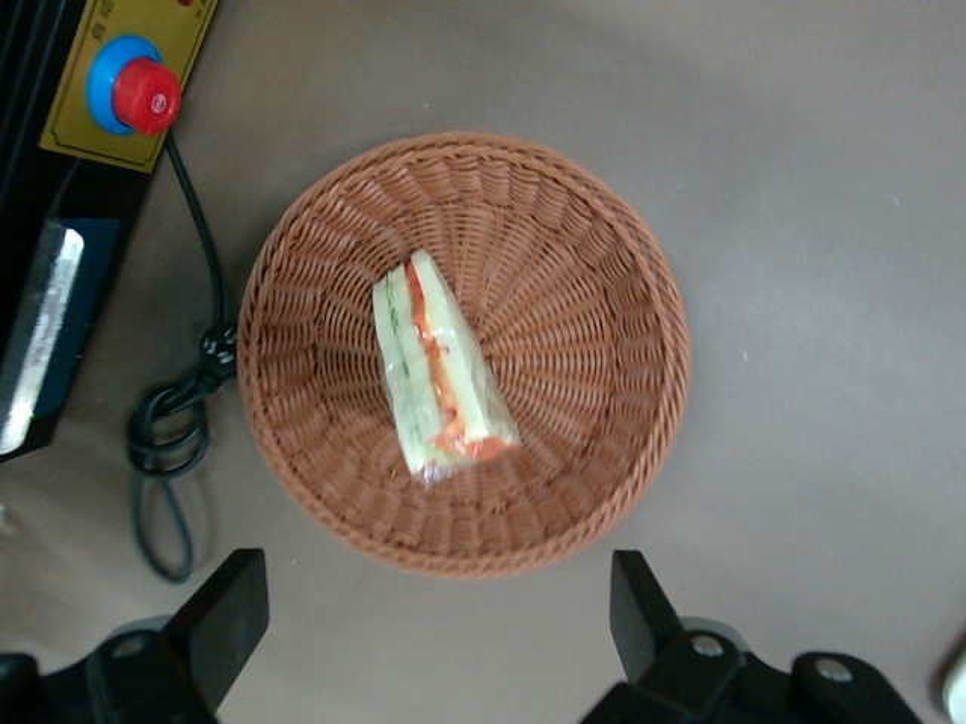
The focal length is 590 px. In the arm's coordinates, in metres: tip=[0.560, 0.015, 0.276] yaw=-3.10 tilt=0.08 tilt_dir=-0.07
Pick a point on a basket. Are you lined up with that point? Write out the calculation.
Basket: at (559, 275)
Where the gripper would land: (484, 423)
Gap right in the image ≈ 0.044 m
Gap up in the image ≈ 0.077 m
Image right, in the arm's axes = (cos(yaw), sin(yaw)) = (cos(-3.10), sin(-3.10)) = (-0.999, -0.042)
Image up, in the arm's axes = (-sin(yaw), cos(yaw)) = (0.042, -0.999)
Move = gap right × image right + gap up × image up = 0.044 × (-0.999, -0.042) + 0.077 × (0.042, -0.999) = (-0.041, -0.079) m
New position = tip + move = (0.560, 0.015) + (-0.041, -0.079) = (0.519, -0.064) m
Distance to move = √((-0.041)² + (-0.079)²) = 0.089 m
Lined up (within 0.02 m)? 0.089 ≥ 0.02, so no
